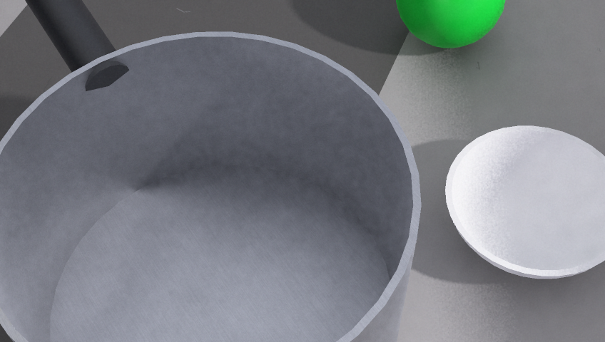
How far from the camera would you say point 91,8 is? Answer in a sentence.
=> Point 91,8 sits about 53.4 cm away.
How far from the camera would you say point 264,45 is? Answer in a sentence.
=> Point 264,45 sits about 38.3 cm away.
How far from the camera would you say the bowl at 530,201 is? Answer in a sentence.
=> The bowl at 530,201 sits about 43.7 cm away.
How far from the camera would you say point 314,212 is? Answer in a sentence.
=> Point 314,212 sits about 43.7 cm away.
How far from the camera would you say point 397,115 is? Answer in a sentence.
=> Point 397,115 sits about 47.8 cm away.
